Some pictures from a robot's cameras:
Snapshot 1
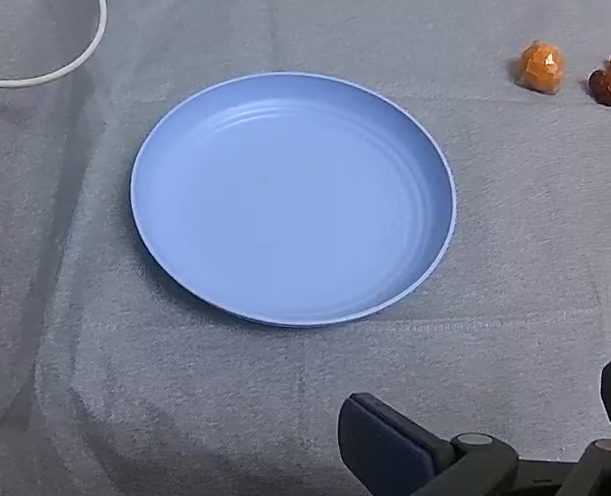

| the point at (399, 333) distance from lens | 14.4 inches |
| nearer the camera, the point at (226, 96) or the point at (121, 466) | the point at (121, 466) |
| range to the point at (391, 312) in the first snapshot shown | 14.7 inches |
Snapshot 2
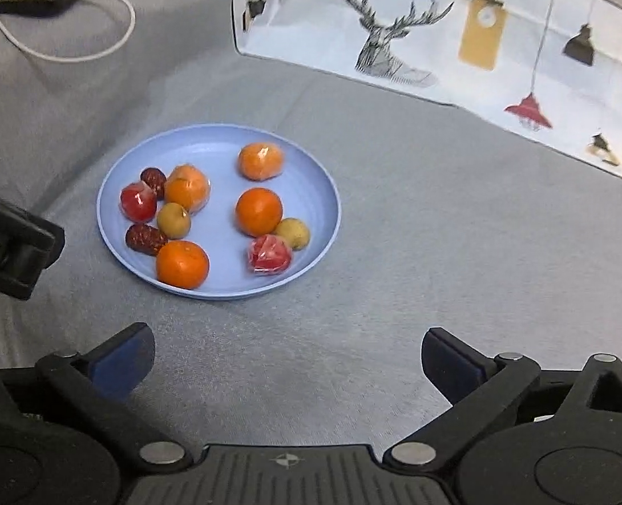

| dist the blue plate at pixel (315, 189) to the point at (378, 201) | 2.6 inches |
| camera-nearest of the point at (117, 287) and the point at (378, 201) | the point at (117, 287) |
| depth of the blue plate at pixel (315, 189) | 15.0 inches |
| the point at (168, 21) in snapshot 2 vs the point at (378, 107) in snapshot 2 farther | the point at (378, 107) in snapshot 2 |
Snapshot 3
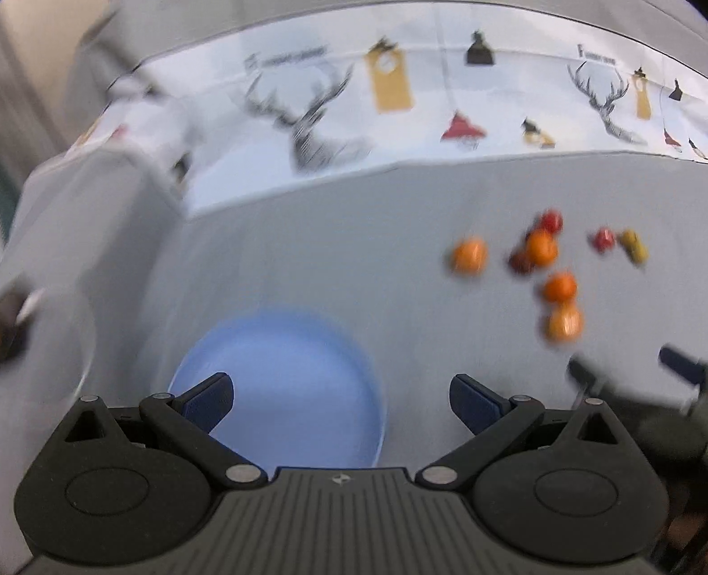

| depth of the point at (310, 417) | 11.2 inches |
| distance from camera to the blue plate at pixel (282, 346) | 12.6 inches |
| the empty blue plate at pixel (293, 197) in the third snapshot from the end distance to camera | 16.3 inches |
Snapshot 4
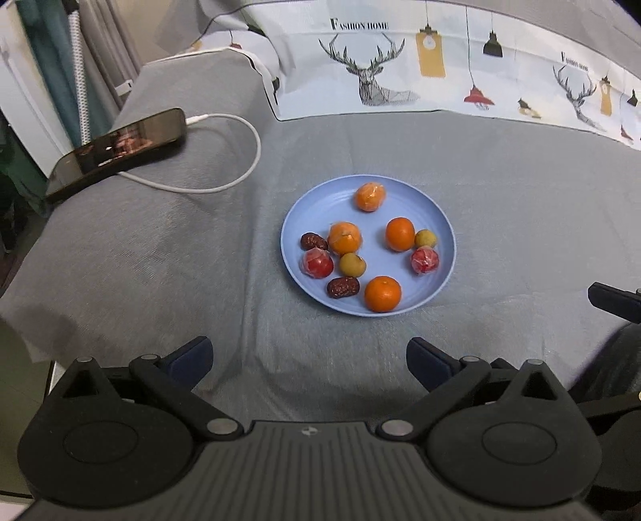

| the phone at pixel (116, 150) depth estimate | 9.0 inches |
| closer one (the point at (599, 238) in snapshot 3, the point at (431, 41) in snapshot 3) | the point at (599, 238) in snapshot 3 |
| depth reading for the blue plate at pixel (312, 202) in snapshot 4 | 14.8 inches |
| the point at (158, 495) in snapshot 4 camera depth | 1.4 inches |
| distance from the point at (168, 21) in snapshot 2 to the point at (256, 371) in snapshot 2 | 14.7 inches |
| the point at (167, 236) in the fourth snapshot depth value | 8.4 inches |
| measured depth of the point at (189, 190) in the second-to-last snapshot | 18.1 inches |
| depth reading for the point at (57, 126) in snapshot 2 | 12.0 inches |
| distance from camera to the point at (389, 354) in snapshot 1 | 14.1 inches |
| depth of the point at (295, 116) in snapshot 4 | 21.0 inches |
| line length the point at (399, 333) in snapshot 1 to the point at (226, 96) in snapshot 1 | 8.2 inches |
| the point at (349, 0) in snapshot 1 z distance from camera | 21.9 inches |
